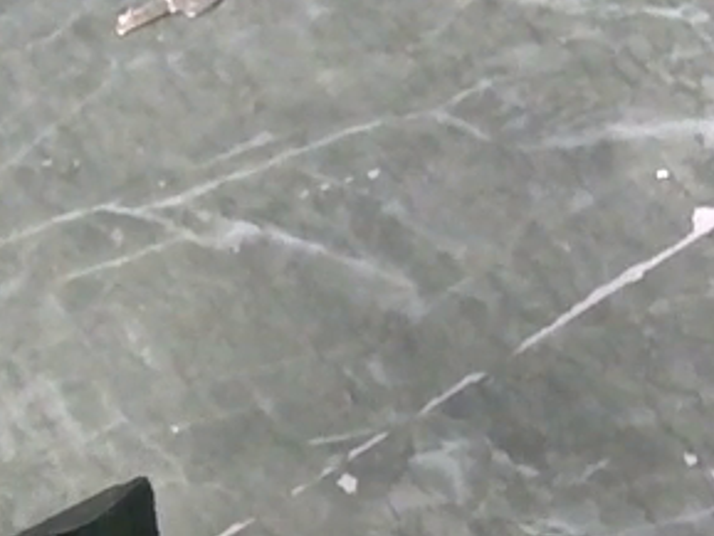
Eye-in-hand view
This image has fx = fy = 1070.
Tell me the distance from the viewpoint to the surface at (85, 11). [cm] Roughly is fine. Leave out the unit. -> 54
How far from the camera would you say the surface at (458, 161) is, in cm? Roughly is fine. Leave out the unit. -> 43
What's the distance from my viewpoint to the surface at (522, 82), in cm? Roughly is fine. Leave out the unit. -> 43
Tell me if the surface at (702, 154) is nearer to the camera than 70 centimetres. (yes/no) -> Yes.
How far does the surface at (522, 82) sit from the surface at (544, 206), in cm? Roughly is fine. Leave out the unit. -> 6
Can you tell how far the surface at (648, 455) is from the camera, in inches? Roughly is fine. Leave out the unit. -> 14
